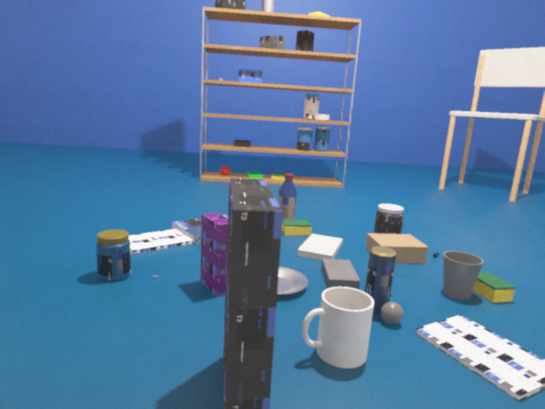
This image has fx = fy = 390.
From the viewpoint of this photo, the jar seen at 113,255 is 34 inches away.
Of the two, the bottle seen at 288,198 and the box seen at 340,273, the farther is the bottle.
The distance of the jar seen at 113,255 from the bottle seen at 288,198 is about 25 inches.
